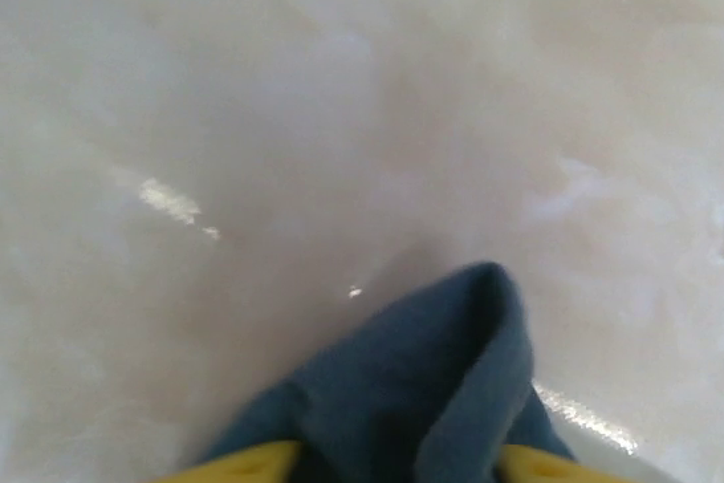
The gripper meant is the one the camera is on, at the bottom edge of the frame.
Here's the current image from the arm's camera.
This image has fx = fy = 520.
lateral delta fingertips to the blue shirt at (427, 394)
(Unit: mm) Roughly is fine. right 5
